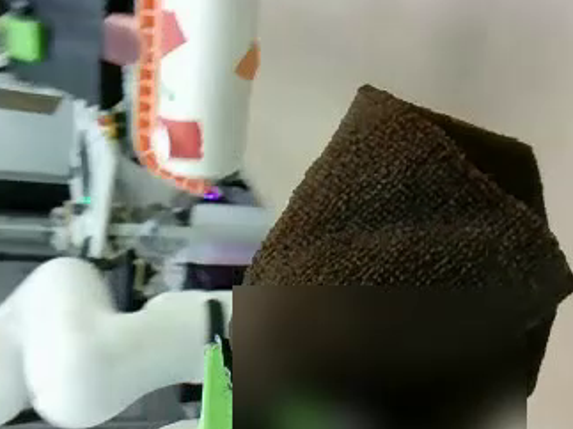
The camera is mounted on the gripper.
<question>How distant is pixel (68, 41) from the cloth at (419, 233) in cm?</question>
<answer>27</answer>
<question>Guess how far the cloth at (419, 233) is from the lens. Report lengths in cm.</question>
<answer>13</answer>
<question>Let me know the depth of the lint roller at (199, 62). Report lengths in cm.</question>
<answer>28</answer>
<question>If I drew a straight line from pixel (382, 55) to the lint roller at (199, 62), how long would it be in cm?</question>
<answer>28</answer>
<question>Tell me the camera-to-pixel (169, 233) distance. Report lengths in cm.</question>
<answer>233</answer>
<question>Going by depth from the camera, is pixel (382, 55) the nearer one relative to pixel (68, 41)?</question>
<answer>nope</answer>
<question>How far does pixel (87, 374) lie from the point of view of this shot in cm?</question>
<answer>61</answer>
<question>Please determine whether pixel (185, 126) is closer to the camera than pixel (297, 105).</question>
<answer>yep</answer>
